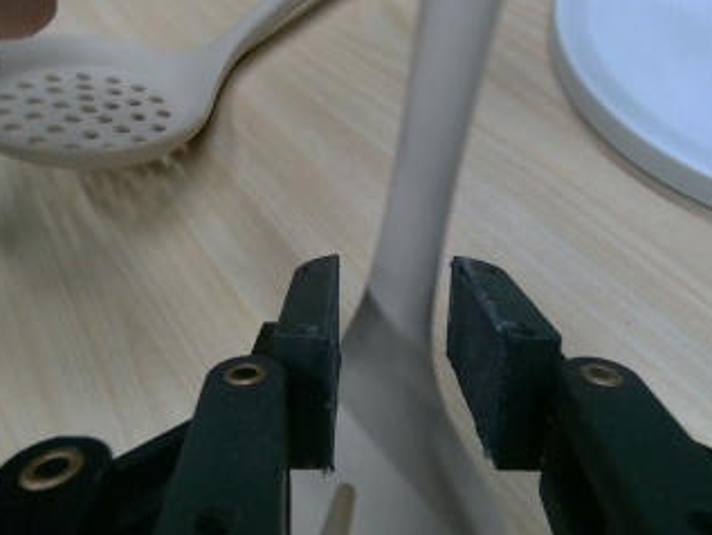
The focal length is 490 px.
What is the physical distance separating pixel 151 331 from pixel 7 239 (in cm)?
9.4

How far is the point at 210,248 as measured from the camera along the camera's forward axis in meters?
0.195

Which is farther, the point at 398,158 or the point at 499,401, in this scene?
the point at 398,158

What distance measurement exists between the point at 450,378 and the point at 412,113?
0.111 m

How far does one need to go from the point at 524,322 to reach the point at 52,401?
173 mm

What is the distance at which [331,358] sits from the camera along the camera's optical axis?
0.075 meters

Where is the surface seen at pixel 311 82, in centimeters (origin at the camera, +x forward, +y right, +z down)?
(22.9, -2.1, -8.7)

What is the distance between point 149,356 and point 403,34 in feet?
0.601

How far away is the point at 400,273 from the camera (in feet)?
0.572

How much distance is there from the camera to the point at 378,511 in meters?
0.138

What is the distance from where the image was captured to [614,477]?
5.3 centimetres

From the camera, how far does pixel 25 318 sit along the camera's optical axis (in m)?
0.195

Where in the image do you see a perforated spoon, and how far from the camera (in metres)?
(70, 104), 0.206 metres

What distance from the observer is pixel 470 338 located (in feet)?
0.297

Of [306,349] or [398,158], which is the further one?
[398,158]

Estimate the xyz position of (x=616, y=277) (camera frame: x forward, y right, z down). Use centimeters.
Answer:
(16.2, 8.6, 0.3)

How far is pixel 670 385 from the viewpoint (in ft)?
0.473

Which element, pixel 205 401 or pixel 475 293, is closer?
pixel 205 401
